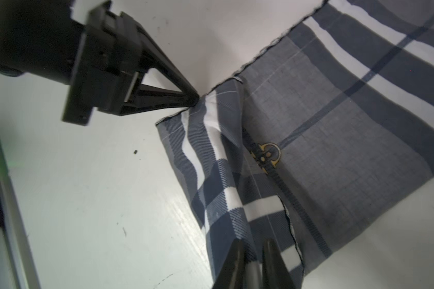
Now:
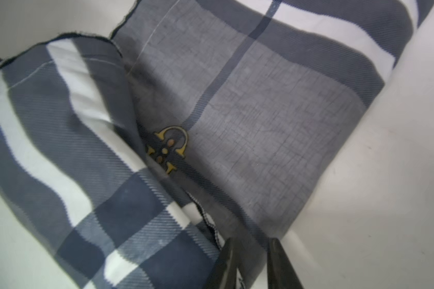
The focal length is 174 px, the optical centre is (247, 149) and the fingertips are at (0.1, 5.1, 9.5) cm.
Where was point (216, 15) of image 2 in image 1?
[320, 71]
